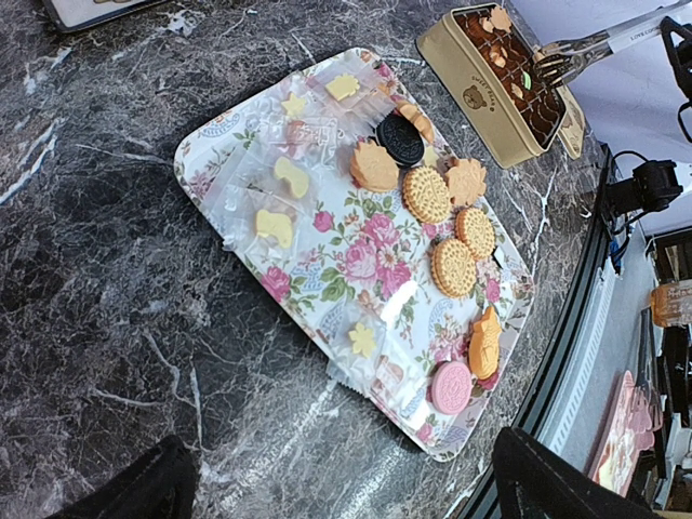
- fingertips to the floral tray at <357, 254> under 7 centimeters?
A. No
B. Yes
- A
